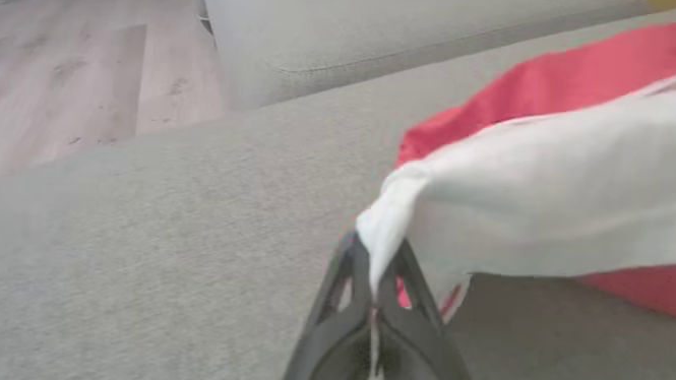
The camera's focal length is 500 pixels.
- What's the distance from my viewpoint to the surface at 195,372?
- 7.0 inches
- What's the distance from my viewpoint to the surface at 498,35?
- 23.0 inches
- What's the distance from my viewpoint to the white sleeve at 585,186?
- 4.7 inches
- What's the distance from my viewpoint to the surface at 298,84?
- 22.1 inches
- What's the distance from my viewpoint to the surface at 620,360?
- 6.2 inches
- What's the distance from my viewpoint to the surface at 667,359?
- 6.1 inches
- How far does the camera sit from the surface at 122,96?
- 59.2 inches
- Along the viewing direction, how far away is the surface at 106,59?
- 71.8 inches
